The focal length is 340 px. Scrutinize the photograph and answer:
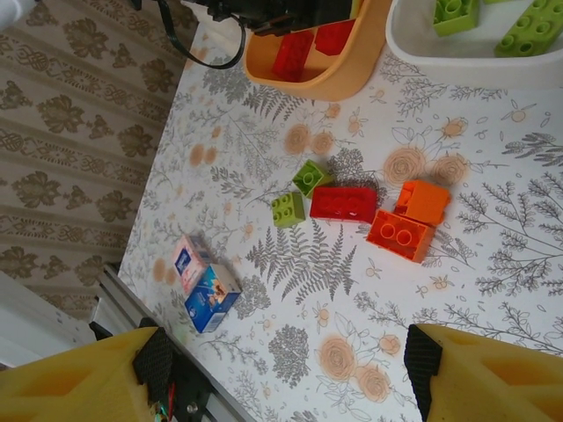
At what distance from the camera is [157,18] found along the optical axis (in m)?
0.672

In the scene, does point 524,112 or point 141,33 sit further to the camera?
point 141,33

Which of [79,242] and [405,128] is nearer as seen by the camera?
[405,128]

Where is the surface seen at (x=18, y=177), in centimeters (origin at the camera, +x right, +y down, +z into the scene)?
(-45.7, -5.8, 58.2)

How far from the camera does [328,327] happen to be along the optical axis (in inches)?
13.54

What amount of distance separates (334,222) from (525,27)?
22.9cm

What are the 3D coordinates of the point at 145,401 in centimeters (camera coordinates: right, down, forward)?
(-3.2, 4.4, 7.8)

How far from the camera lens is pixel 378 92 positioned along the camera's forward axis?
1.182ft

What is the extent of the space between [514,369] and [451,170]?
254 millimetres

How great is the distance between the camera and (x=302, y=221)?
39.2 centimetres

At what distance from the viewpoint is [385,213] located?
11.97 inches

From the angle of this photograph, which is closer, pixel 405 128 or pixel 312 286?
pixel 405 128

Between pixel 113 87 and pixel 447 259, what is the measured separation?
65.1cm

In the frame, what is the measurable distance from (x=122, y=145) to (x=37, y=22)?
0.234 m

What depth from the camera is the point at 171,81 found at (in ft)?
2.381

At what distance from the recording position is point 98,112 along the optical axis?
0.644 m

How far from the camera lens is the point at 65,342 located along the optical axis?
0.351 metres
